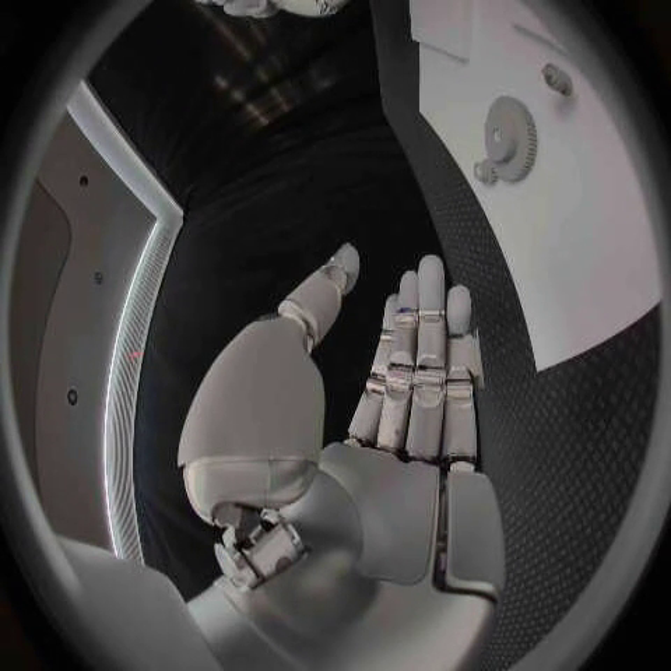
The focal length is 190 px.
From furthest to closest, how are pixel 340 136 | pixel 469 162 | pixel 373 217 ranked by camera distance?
pixel 340 136 → pixel 373 217 → pixel 469 162

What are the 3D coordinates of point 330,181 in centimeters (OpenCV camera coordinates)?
(-3.8, -64.6, 87.5)

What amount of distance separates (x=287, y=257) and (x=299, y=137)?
90.3 cm

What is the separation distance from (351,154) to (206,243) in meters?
1.058

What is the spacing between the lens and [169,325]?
1.015 m

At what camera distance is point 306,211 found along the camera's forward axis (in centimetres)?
85.8

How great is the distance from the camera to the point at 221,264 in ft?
3.151

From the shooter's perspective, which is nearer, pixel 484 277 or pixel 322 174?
pixel 484 277

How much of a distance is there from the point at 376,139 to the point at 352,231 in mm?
611

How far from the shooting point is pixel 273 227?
0.901 metres

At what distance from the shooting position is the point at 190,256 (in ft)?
3.701

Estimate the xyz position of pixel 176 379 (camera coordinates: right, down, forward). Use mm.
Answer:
(-932, 203, 864)

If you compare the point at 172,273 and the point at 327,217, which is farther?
the point at 172,273

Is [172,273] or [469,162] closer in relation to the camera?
[469,162]

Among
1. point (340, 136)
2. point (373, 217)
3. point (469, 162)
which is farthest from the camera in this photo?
point (340, 136)

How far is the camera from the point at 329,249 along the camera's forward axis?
2.464 ft

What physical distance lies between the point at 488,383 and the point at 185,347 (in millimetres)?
1283

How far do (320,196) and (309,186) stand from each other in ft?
0.386

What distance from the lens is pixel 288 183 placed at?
97.3 centimetres

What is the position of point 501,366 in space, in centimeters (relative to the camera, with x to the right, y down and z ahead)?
(19.0, 2.9, 17.4)

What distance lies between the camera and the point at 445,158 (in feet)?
0.689

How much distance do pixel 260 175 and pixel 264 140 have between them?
284mm

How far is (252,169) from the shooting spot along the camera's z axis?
1180mm
